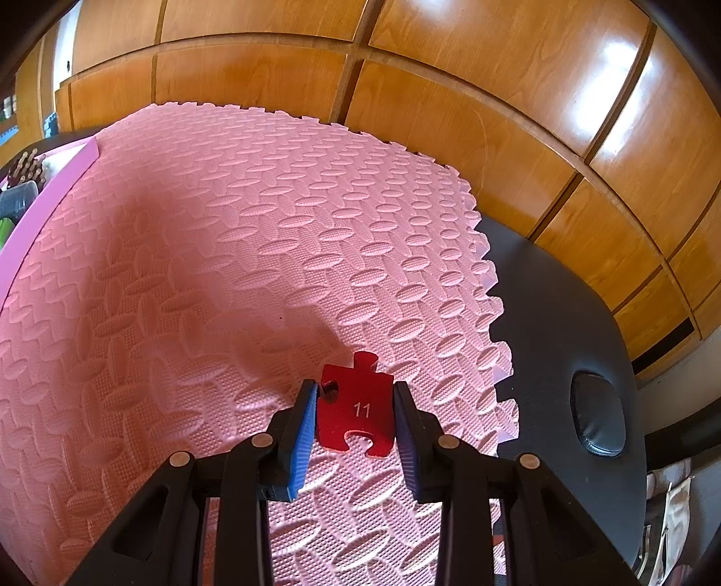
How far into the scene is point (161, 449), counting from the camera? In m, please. 0.09m
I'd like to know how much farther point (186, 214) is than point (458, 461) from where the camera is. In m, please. 0.10m
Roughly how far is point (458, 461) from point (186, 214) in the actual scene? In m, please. 0.22m
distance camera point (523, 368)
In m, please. 0.21m
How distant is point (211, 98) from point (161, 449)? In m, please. 0.50m
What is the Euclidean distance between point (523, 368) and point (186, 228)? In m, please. 0.29m
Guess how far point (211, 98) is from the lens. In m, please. 0.31m
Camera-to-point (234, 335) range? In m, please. 0.13m
